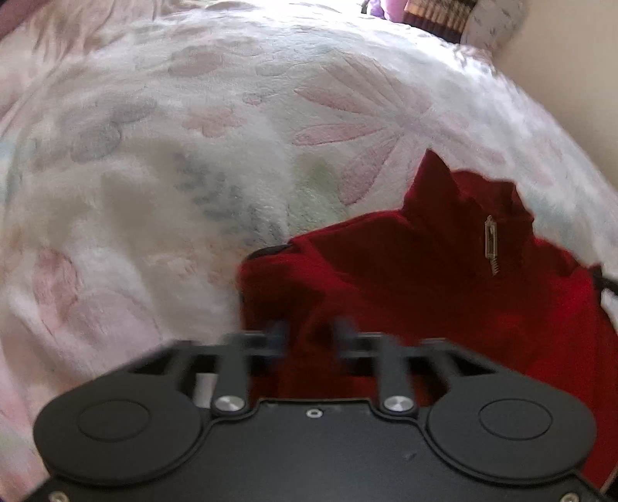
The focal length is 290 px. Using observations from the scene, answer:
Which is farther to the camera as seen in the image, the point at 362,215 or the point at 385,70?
the point at 385,70

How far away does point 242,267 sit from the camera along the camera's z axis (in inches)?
6.66

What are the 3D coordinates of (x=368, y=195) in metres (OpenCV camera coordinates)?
(0.047, -0.049, 0.257)

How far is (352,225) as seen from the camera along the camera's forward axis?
22.0 cm

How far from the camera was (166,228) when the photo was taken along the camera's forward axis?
0.195 meters

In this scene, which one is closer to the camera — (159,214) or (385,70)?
(159,214)

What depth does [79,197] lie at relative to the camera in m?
0.189

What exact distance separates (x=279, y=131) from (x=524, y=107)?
973 mm

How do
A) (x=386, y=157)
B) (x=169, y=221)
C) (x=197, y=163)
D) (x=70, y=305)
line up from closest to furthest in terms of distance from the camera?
1. (x=70, y=305)
2. (x=169, y=221)
3. (x=197, y=163)
4. (x=386, y=157)

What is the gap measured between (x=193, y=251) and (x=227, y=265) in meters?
0.027

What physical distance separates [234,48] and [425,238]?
458mm

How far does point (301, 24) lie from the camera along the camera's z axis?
60.5 centimetres

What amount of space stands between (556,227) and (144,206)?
1.638ft

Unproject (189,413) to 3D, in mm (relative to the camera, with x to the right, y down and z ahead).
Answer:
(-29, 37, 53)

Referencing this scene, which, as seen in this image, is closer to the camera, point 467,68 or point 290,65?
point 290,65

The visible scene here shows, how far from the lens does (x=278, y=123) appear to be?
29.5 cm

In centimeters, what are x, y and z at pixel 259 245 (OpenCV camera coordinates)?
(-4.1, -0.3, 20.6)

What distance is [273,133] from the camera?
0.283m

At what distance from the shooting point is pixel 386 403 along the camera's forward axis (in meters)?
0.060

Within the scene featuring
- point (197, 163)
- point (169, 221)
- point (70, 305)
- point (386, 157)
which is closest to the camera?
point (70, 305)

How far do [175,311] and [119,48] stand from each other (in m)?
0.622

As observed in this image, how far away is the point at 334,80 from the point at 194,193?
301mm

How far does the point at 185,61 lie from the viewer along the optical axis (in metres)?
0.354
